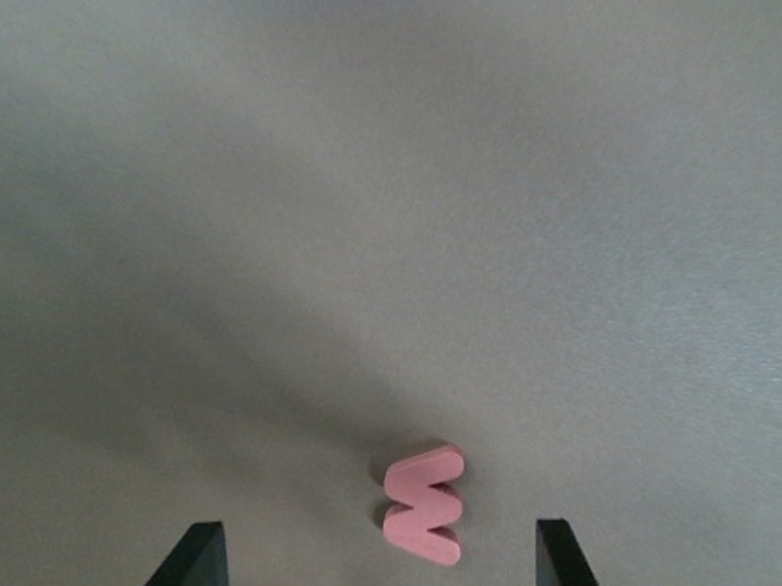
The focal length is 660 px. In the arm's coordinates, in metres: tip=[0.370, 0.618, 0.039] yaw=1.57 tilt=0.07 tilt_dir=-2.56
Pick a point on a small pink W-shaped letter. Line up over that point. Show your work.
Small pink W-shaped letter: at (414, 526)
Going straight down, the gripper lands at: (393, 488)
Gap right in the picture: about 0.007 m
Gap up in the picture: about -0.011 m
Picture right, in the arm's axes = (cos(yaw), sin(yaw)) = (cos(1.57), sin(1.57)) = (0.001, 1.000)
Picture up, in the arm's axes = (-sin(yaw), cos(yaw)) = (-1.000, 0.001)
Move = gap right * picture right + gap up * picture up = 0.007 * (0.001, 1.000) + (-0.011) * (-1.000, 0.001) = (0.011, 0.007) m
Target = tip + move = (0.370, 0.618) + (0.011, 0.007) = (0.381, 0.625) m
Length of the move = sqrt(0.011^2 + 0.007^2) = 0.013 m
Lined up before moving (within 0.02 m)? 0.013 < 0.02, so yes
